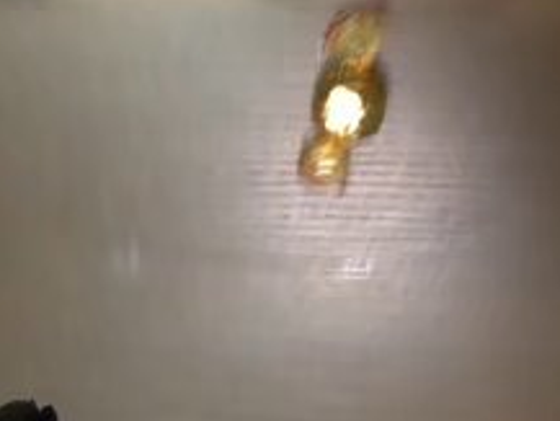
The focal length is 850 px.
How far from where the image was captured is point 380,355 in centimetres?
29.0

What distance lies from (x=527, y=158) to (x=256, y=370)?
11.7 cm

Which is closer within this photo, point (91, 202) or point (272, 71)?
point (272, 71)

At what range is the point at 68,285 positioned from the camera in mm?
295

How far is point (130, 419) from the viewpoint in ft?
1.02

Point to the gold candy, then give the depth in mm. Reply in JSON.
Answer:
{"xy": [344, 125], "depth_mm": 261}

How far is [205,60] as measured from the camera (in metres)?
0.27

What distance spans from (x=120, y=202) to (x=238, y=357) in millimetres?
67

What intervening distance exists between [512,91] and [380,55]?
43mm

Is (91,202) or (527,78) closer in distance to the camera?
(527,78)

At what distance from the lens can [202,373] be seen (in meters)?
0.30

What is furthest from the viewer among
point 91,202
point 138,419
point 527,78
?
point 138,419

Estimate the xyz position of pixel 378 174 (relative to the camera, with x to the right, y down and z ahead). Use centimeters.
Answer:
(3.2, -1.2, 27.0)

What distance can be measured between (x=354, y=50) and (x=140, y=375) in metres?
0.14

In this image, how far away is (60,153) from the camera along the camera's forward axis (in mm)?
280

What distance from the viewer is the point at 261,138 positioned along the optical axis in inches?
10.66

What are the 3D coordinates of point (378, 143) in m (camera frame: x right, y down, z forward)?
(0.032, -0.022, 0.267)

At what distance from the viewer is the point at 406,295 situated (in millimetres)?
282
